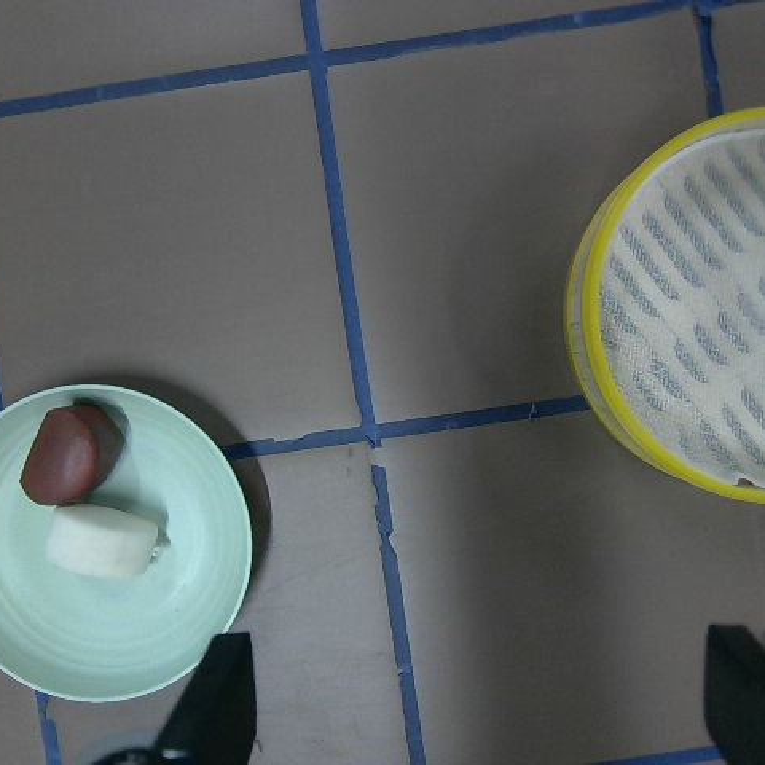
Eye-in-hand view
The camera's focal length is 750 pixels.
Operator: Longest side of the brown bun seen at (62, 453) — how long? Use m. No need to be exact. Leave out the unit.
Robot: 0.07
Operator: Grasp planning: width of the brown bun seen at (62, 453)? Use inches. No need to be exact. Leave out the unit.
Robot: 2
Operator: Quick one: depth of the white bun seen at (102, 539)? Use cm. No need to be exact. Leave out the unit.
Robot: 46
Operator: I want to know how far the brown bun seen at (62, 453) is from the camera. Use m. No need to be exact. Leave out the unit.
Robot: 0.46
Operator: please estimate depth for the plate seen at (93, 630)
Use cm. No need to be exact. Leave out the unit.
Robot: 50
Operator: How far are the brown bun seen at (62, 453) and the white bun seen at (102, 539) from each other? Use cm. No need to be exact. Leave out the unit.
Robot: 6
